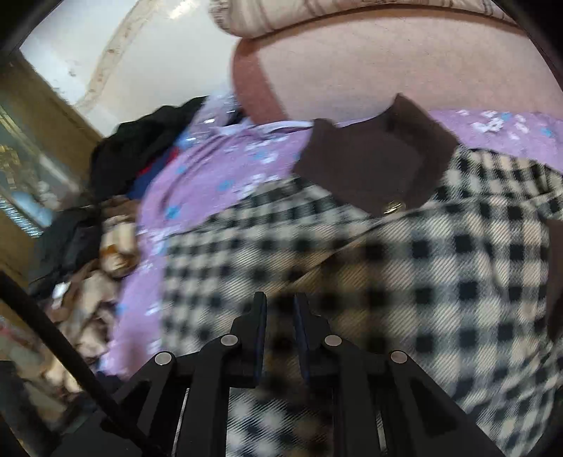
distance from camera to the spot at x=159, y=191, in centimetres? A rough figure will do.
37 centimetres, roughly.
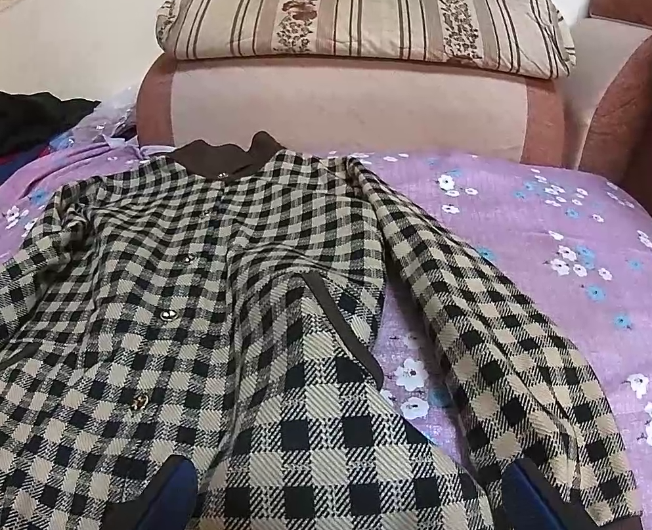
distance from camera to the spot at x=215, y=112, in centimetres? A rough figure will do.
67 centimetres, roughly.
